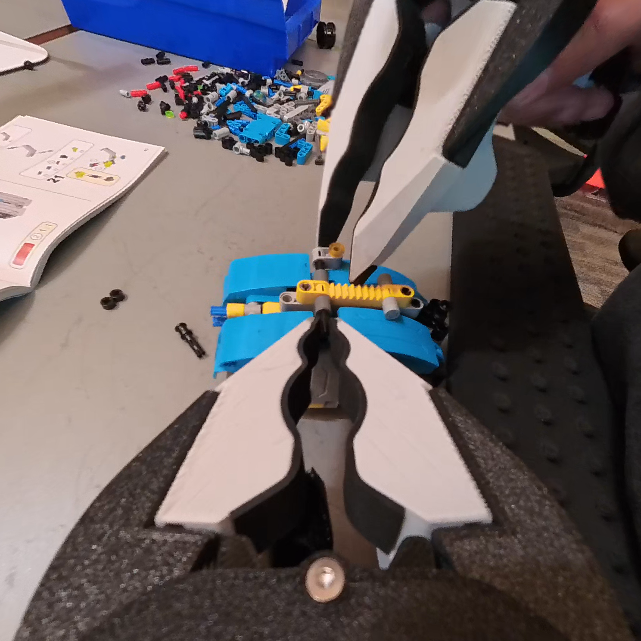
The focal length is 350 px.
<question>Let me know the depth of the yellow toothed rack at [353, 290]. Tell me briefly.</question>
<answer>The depth is 6.4 in.</answer>
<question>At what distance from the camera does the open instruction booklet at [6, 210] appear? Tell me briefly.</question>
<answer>Maybe 9.5 in.</answer>
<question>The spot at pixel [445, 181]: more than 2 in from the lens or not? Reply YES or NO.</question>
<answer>YES</answer>
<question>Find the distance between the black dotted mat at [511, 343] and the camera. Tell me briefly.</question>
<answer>8.5 in, roughly.</answer>
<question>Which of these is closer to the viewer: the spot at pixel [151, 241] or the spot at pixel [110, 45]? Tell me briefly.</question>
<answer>The closer one is the spot at pixel [151, 241].</answer>
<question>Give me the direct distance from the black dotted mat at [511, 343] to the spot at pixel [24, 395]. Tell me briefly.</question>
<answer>Around 10.8 in.</answer>
